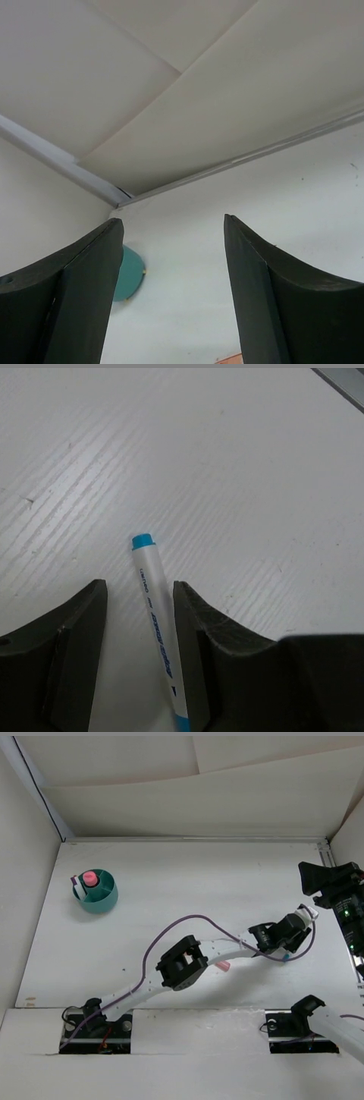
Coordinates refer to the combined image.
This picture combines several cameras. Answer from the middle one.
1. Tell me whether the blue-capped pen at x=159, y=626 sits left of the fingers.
no
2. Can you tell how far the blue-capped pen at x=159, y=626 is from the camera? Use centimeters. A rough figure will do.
15 centimeters
